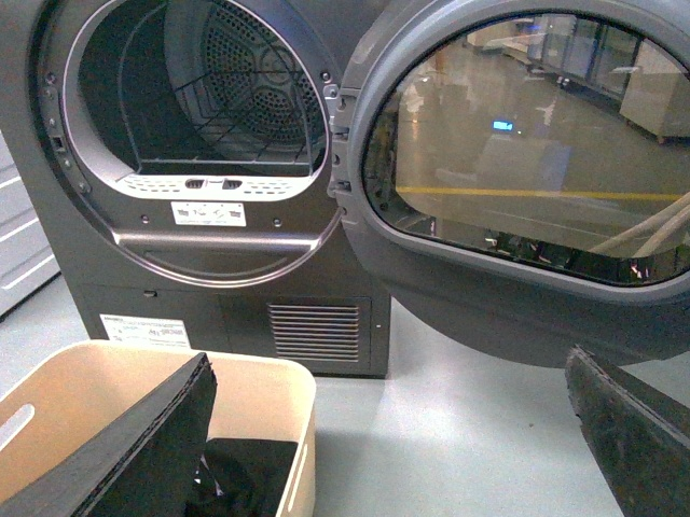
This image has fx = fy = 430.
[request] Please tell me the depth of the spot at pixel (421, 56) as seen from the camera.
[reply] 39.8 cm
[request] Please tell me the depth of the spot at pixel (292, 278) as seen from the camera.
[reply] 71.8 cm
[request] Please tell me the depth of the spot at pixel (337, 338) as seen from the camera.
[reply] 78.1 cm
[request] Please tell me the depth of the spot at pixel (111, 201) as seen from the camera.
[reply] 67.5 cm
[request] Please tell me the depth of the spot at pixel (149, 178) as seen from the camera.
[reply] 69.6 cm
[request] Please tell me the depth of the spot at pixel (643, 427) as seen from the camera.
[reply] 7.5 cm
